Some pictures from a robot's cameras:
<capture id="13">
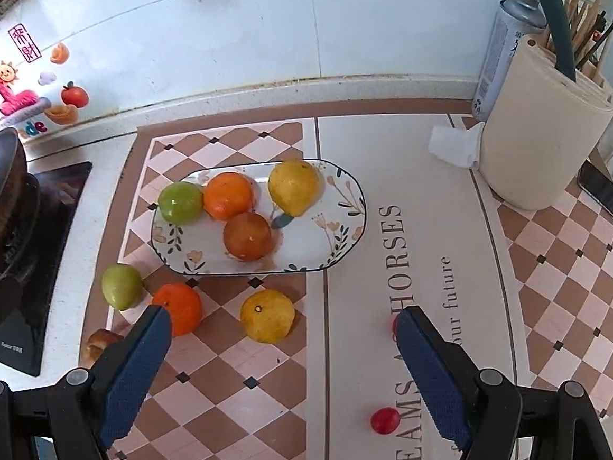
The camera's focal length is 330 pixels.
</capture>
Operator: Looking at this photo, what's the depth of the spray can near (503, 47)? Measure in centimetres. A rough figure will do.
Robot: roughly 33 centimeters
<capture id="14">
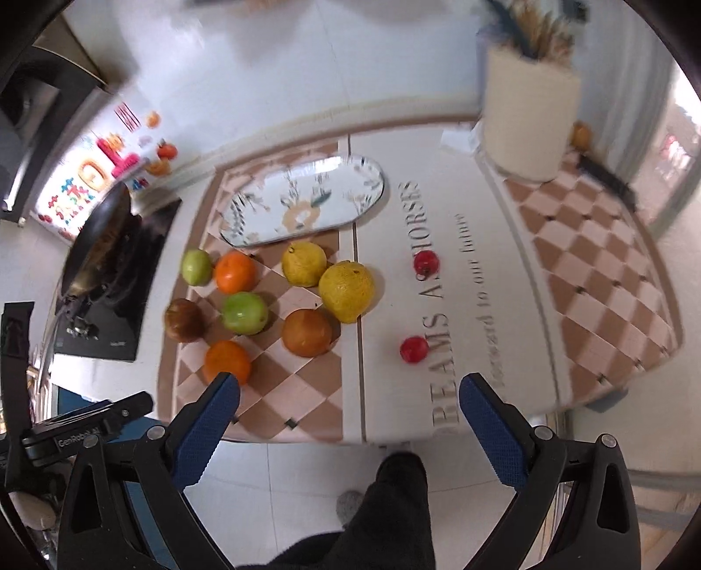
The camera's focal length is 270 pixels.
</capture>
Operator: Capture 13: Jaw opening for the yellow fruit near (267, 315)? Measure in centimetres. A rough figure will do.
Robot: roughly 6 centimeters
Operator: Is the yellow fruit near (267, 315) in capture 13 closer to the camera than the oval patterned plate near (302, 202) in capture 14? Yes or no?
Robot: yes
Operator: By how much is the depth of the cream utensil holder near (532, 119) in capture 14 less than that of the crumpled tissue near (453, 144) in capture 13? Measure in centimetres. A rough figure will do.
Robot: 18 centimeters
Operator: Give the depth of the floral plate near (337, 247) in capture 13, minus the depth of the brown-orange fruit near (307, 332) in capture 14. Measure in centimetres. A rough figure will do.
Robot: 10 centimeters
